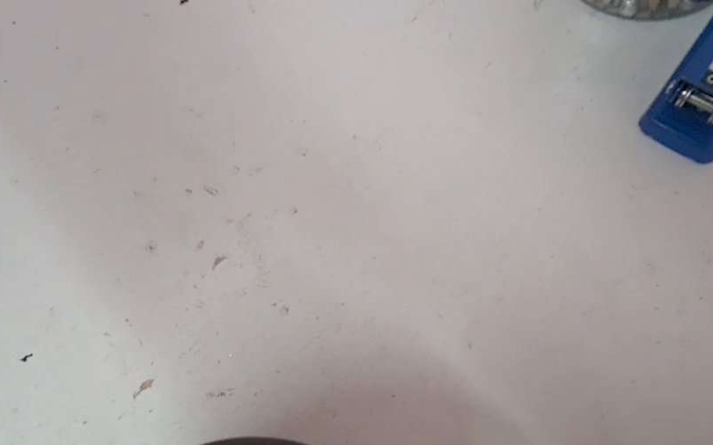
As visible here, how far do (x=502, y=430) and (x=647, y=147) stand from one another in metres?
0.135

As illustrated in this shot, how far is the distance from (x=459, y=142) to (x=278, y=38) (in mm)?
111

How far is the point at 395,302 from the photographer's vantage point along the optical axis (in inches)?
10.27

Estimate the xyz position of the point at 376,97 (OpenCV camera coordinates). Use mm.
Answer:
(7, -56, 305)

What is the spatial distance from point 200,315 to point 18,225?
0.113m

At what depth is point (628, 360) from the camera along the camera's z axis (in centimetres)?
24.6

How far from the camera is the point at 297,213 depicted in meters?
0.282

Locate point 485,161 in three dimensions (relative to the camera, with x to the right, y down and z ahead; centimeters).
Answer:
(5.6, -2.4, 28.6)

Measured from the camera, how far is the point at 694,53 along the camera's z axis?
0.262m

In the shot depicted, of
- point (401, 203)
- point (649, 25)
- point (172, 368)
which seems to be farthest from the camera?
point (649, 25)

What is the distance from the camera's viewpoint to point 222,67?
320 millimetres

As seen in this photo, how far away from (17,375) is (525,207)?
9.65 inches

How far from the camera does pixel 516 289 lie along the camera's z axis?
0.853 feet

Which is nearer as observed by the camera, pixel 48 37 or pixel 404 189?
pixel 404 189

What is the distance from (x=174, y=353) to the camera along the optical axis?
0.257 meters

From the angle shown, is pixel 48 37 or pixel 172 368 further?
pixel 48 37

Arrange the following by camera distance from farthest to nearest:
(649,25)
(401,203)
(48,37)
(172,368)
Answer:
(48,37), (649,25), (401,203), (172,368)

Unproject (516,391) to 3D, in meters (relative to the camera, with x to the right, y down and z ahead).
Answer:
(0.063, 0.065, 0.242)

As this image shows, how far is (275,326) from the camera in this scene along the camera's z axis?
260mm

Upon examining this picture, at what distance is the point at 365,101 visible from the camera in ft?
0.999

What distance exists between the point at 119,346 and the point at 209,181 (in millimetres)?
87

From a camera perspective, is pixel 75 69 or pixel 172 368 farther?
pixel 75 69

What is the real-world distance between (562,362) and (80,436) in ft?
0.685
